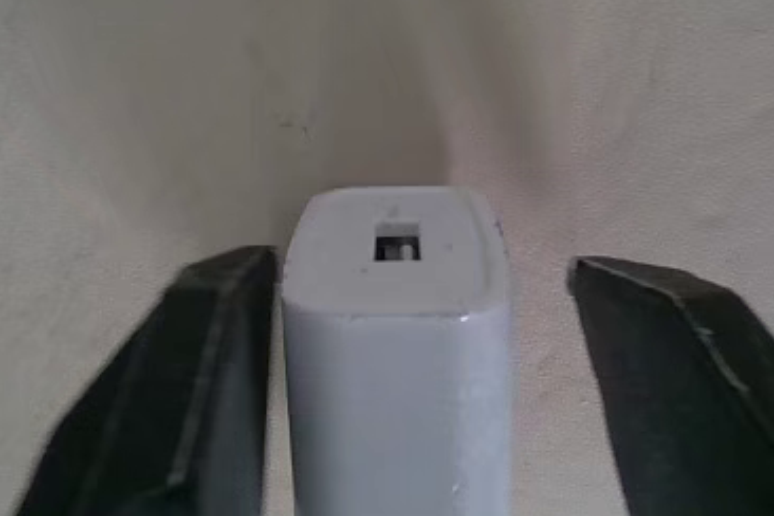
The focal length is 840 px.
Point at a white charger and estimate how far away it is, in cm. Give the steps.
Location: (398, 407)
Endpoints: (289, 431), (511, 426)
Apparent size = √((511 - 289)² + (431 - 426)²) = 222 px
Real size ≈ 2.3 cm
Depth = focal length · real size / apparent size = 840 · 2.3 / 222 = 8.7 cm
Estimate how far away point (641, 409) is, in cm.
8.6
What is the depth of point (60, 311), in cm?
11.8
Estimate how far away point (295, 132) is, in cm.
10.9
